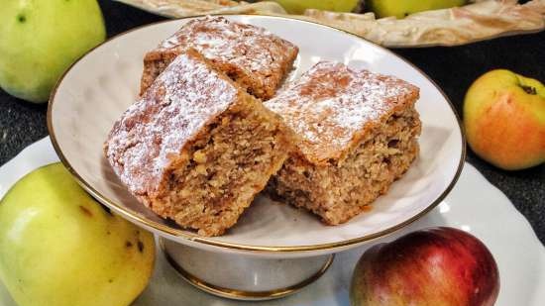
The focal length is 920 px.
Q: The square blondie slice at column 197, row 147: how wide in centimeters? Return JSON.
A: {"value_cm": 6.3}
Q: Judging from the image, how far is the ceramic dish at column 262, row 221 from the bowl pedestal stem at column 243, row 272 in centimeters? Return JSON.
A: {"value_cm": 4.2}
Q: Determine whether the ceramic dish at column 262, row 221 or the bowl pedestal stem at column 243, row 272 is larger by longest dimension. Return JSON.
A: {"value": "ceramic dish"}
Q: From this vantage point, how far off is the square blondie slice at column 197, row 147 in centimeters? Return JSON.
A: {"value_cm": 36.6}
